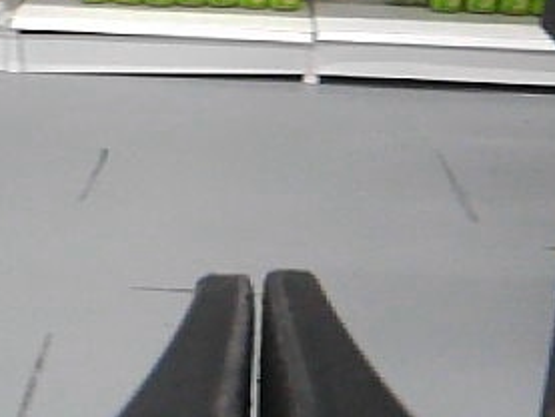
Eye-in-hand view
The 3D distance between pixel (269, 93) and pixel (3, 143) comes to 2.6 feet.
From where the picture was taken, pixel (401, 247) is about 6.8 feet away.
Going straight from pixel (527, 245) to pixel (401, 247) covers 0.9 feet.
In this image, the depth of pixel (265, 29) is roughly 9.6 feet.
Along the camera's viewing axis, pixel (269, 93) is 9.3 feet out.
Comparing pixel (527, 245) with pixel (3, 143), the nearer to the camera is pixel (527, 245).
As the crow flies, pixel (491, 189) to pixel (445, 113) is 1.5 feet.
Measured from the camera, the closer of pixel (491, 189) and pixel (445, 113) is pixel (491, 189).
